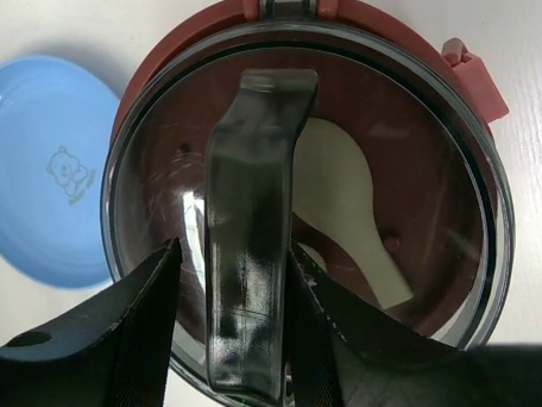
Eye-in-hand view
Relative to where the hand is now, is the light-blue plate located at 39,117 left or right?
Left.
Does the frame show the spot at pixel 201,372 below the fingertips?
Yes.
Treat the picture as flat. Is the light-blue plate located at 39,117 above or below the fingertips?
In the picture, the light-blue plate located at 39,117 is above the fingertips.
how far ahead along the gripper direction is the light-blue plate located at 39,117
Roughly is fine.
About 9 inches, forward only.
